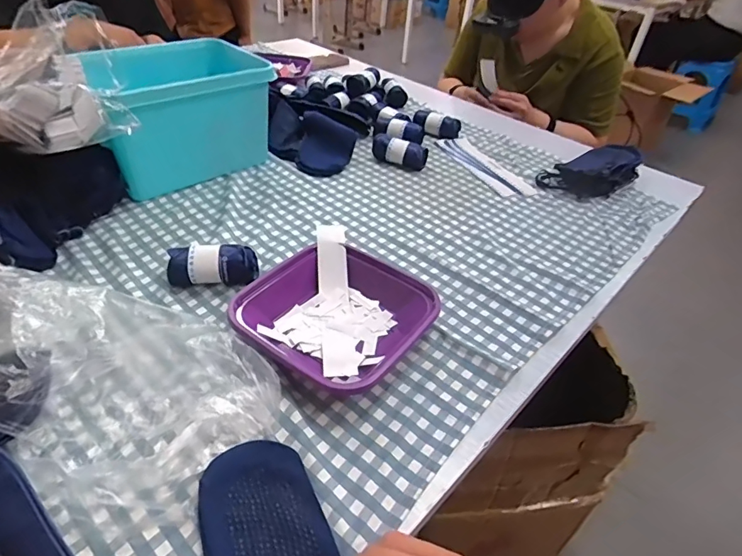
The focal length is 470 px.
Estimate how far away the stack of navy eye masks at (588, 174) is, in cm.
86.5
